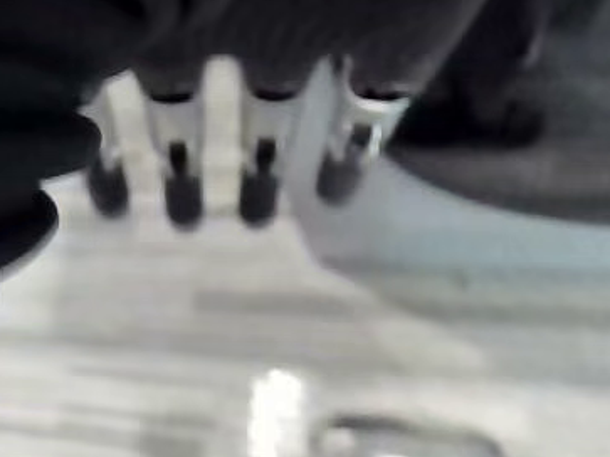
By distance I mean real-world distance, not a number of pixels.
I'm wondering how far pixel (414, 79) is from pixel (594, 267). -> 15.4 cm
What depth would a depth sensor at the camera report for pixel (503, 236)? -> Roughly 21.0 cm.
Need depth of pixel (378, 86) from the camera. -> Close to 10.0 cm.
